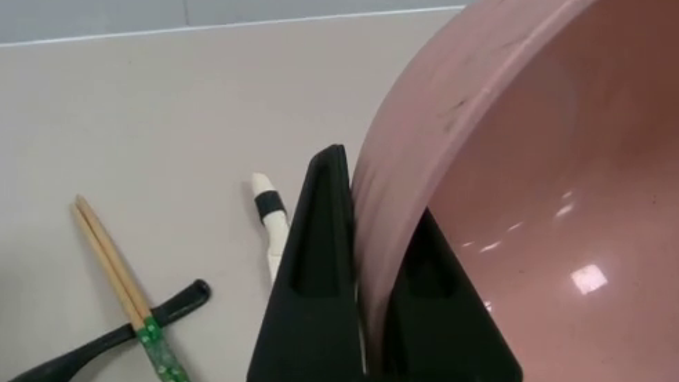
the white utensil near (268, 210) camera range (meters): 0.40
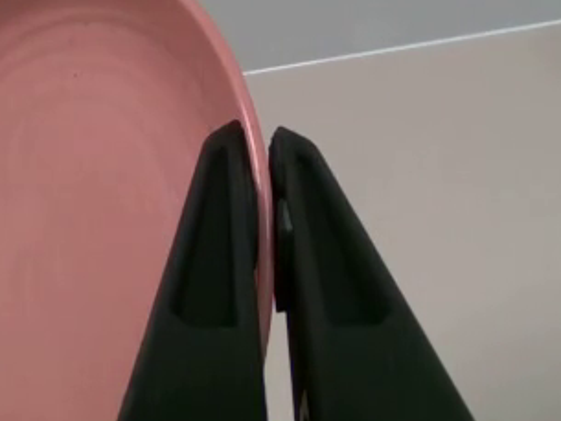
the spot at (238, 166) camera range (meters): 0.10
